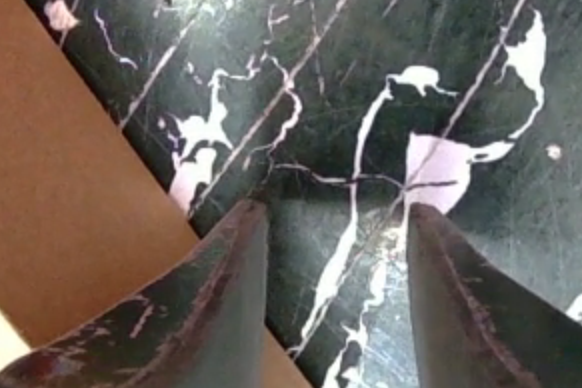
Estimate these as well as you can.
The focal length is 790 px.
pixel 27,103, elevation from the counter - 0.8 in.
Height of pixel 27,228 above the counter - 1.6 in.
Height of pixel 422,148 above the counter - 0.0 in.
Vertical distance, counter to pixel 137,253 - 0.8 in.
